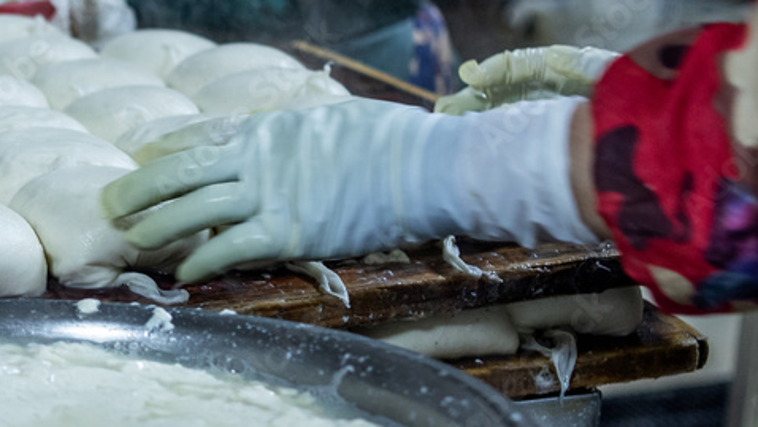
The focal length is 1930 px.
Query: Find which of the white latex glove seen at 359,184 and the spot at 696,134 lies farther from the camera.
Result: the white latex glove seen at 359,184
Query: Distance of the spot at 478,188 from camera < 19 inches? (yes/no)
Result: no
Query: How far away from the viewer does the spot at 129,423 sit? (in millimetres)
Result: 1054 millimetres
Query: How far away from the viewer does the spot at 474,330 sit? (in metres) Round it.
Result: 1.28 metres
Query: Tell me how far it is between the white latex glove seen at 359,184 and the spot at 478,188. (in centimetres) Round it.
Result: 8 centimetres
